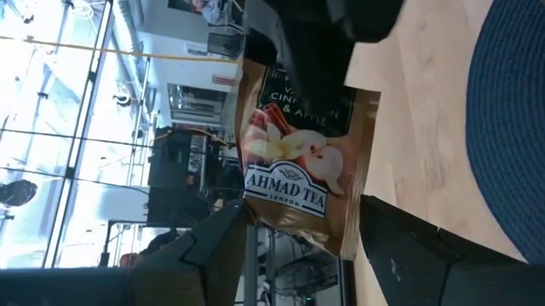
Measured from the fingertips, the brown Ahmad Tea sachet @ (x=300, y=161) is 1.7 centimetres away.
